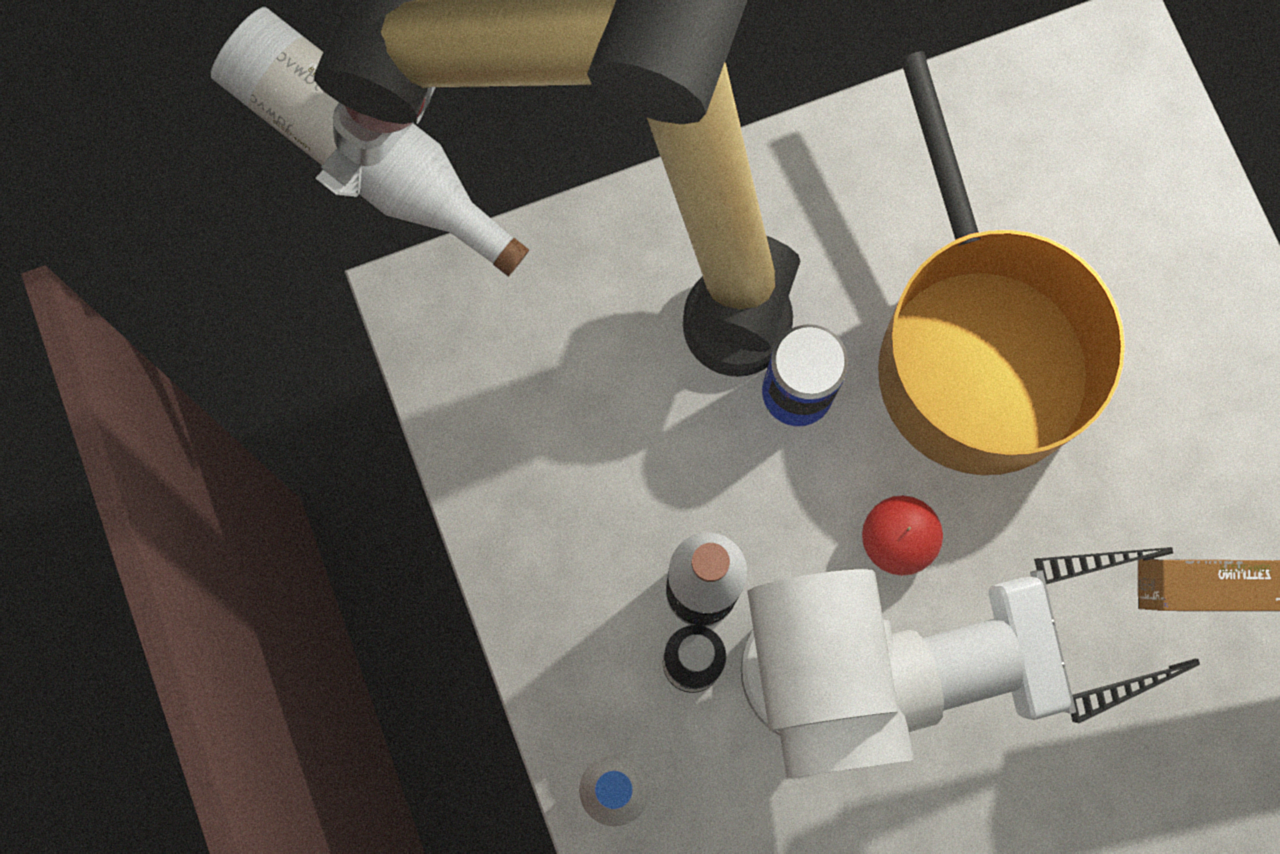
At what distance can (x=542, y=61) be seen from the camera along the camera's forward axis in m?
1.122

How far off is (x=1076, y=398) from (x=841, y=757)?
491mm

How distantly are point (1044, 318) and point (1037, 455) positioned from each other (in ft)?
0.564

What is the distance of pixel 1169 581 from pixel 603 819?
1.615 ft

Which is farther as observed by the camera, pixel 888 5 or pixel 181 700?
pixel 888 5

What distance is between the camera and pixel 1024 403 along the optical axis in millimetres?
1636

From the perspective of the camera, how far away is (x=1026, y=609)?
1.387 meters

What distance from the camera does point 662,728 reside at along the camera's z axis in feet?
5.178

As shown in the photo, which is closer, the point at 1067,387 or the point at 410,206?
the point at 410,206

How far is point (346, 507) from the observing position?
251.9 centimetres

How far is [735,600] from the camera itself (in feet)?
4.855

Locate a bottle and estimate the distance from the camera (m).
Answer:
[305,117], 1.487 m

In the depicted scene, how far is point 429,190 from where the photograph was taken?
1.500 m

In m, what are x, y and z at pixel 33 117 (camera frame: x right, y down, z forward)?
(-0.897, -0.458, 2.638)

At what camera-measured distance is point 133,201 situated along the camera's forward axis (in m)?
2.611

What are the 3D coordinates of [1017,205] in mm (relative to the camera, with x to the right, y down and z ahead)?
(356, -209, 1680)

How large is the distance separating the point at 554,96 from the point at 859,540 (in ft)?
4.054

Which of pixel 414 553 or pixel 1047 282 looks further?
pixel 414 553
